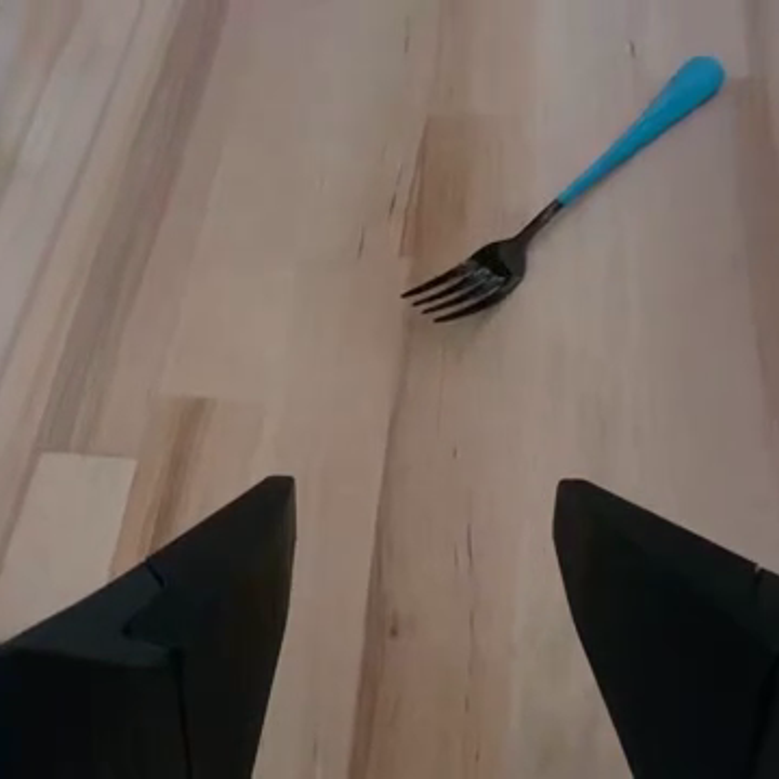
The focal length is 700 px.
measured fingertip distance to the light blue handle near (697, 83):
26.3 centimeters.
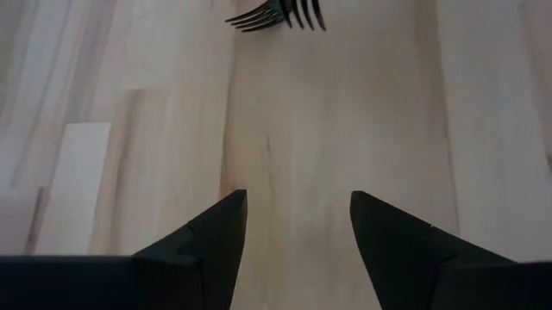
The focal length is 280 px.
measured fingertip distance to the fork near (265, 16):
15.5 centimeters.
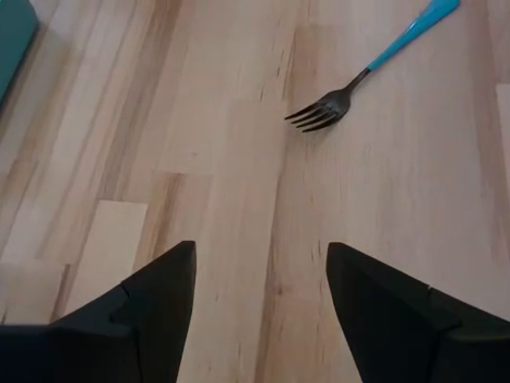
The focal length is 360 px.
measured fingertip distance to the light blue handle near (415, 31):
24.6 centimeters.
